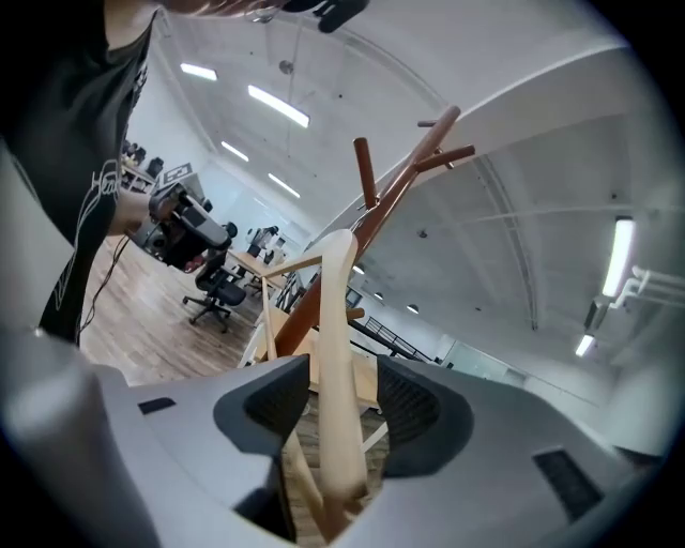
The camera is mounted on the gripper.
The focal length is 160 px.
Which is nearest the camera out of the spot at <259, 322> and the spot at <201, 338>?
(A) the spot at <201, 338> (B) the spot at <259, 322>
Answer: A
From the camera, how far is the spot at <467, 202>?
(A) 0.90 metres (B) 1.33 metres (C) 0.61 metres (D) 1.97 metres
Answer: D
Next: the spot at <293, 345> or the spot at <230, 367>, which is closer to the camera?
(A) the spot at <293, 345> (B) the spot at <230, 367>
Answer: A
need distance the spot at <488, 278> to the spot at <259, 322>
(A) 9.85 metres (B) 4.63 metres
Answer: B
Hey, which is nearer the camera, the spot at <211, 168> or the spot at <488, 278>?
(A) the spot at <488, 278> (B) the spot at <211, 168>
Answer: A
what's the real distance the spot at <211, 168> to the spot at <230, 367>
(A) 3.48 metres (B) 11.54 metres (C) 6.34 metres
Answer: C
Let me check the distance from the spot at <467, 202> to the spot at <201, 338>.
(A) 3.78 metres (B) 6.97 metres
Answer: A
